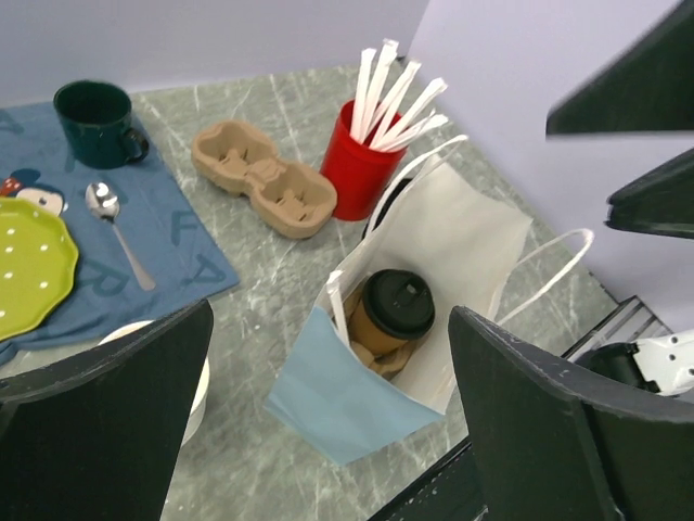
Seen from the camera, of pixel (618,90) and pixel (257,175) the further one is pixel (257,175).
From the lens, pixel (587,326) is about seventy-one centimetres away.
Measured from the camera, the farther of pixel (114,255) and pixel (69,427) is pixel (114,255).
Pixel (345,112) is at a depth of fifty-nine centimetres.
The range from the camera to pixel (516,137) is eighty-five centimetres.
